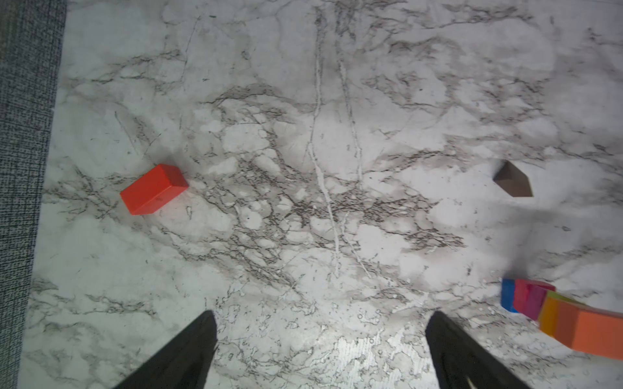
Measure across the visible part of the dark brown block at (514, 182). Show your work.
True size ≈ 2.6 cm
Edges: (507, 192), (523, 173)
Size in the image = √((523 − 507)² + (192 − 173)²) = 25 px
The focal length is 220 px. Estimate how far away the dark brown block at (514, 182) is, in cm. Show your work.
Distance = focal length × true size ÷ size in the image = 220 × 2.6 ÷ 25 = 22.9 cm
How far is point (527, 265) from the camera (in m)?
0.251
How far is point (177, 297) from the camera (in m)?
0.280
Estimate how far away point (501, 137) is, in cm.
25.2
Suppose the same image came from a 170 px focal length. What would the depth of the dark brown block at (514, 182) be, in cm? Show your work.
Distance = focal length × true size ÷ size in the image = 170 × 2.6 ÷ 25 = 17.7 cm
